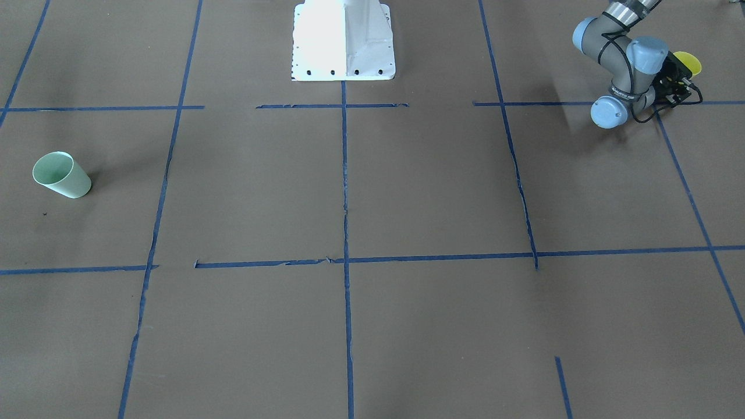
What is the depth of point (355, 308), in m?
0.795
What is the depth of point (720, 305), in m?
0.830
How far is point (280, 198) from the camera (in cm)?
88.7
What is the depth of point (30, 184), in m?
0.868
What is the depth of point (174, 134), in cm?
94.3
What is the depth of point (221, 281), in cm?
81.0
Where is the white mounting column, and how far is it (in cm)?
(333, 40), 99.7 cm
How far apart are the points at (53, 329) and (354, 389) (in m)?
0.575
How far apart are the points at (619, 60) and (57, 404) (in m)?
1.280
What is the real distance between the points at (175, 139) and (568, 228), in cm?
91.6
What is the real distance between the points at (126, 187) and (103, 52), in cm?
40.9
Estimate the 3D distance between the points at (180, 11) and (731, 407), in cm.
154.9
